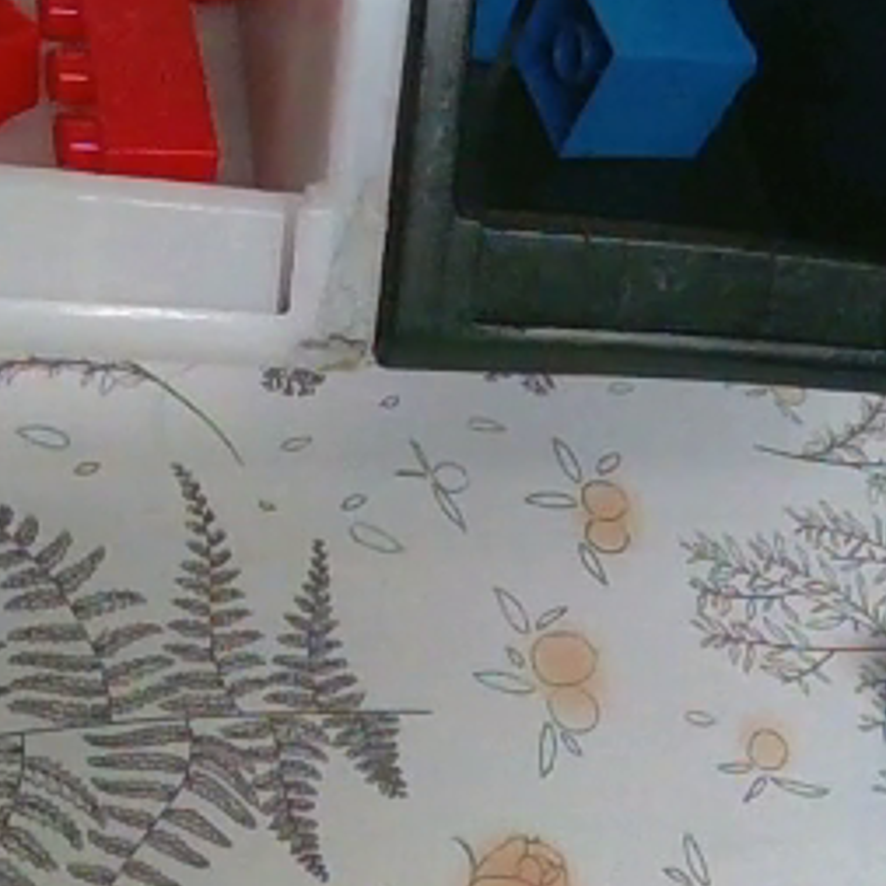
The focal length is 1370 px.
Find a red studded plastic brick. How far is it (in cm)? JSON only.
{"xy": [124, 78], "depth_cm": 23.7}
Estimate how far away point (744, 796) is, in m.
0.255
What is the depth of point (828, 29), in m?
0.299
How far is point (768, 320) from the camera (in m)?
0.264
